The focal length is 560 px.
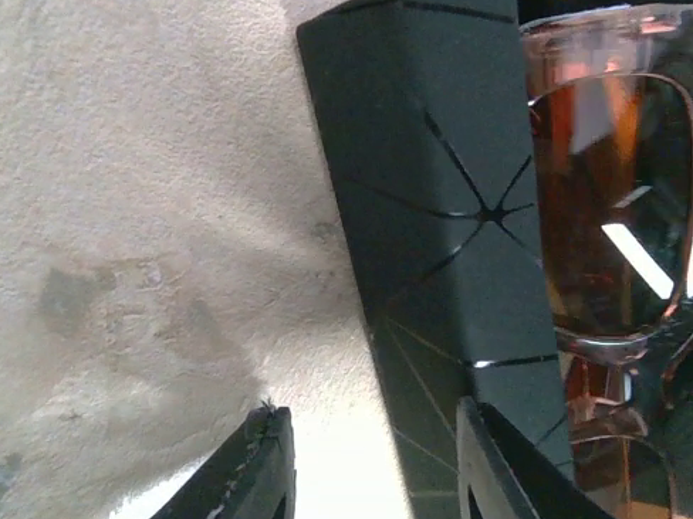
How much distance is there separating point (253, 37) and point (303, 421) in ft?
0.231

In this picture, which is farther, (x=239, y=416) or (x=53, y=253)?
(x=239, y=416)

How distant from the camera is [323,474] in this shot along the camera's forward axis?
11.5 centimetres

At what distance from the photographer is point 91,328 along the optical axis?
8.3cm

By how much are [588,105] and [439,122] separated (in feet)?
0.111

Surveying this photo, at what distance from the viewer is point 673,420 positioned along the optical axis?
0.109 m

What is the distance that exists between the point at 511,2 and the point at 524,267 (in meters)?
0.041

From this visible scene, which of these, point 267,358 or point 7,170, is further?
point 267,358

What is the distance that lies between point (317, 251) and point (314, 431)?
3.6 centimetres

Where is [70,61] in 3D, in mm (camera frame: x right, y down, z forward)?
(-37, -27, 74)

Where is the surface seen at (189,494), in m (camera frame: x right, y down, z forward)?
(-0.018, 0.027, 0.066)

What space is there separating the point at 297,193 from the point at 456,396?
45 millimetres

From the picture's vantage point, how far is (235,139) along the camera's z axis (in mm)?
89

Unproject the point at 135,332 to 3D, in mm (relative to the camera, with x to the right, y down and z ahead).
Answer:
(-32, 11, 87)

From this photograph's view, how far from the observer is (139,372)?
0.290ft

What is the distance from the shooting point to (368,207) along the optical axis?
95 millimetres

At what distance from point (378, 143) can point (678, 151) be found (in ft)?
0.186

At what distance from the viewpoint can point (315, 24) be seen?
3.39 inches

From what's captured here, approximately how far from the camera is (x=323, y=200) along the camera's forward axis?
101 mm

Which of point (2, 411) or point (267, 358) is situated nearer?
point (2, 411)

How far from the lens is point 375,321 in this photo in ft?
0.357
